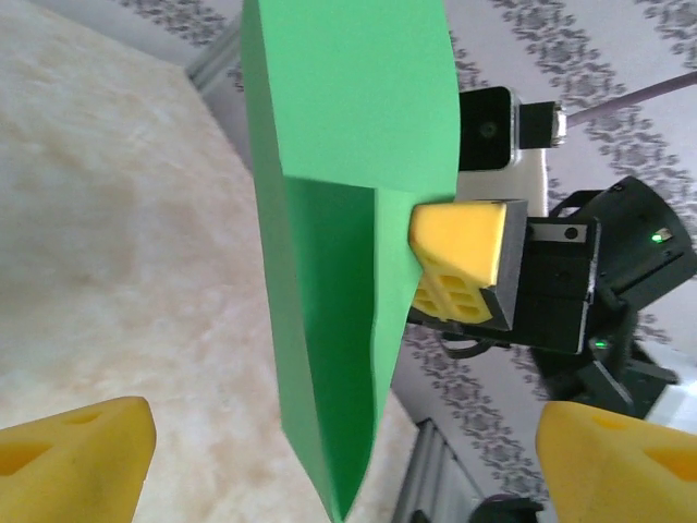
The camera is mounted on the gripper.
Is 0.03 meters more than the distance from the fingertips to the sheet at column 339, row 218?
No.
